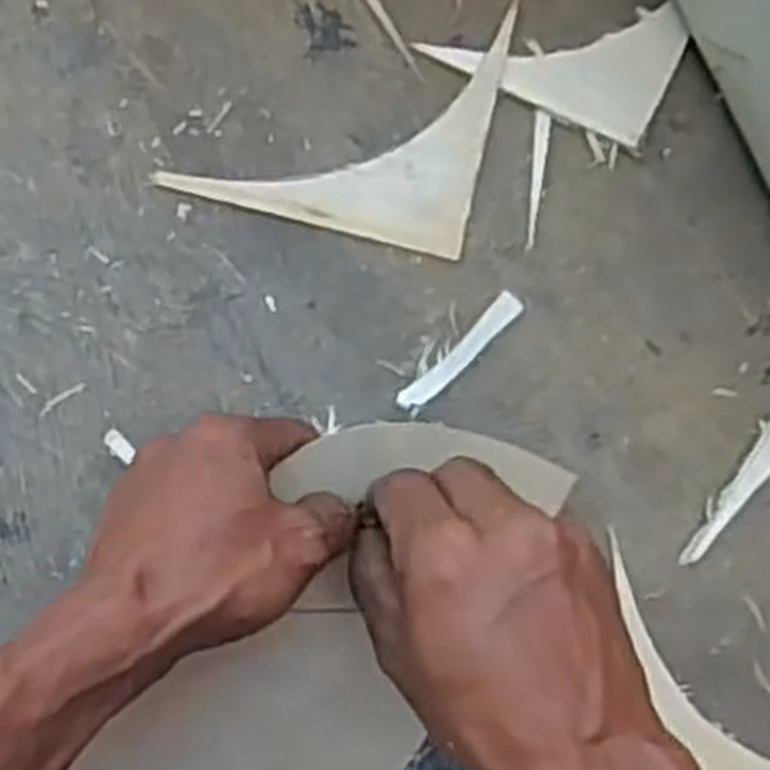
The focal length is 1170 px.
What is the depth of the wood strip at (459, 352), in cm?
53.2
